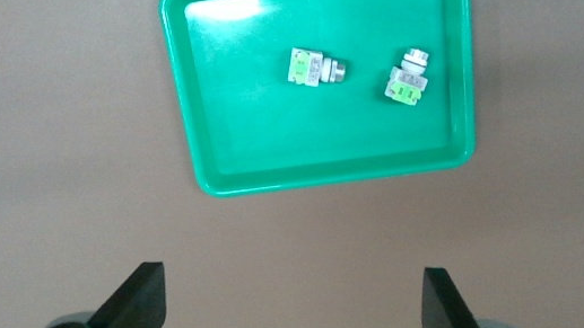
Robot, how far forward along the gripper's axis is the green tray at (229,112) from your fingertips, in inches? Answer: 14.6
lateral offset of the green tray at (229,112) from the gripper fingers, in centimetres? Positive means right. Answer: -10.2
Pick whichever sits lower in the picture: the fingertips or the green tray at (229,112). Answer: the fingertips
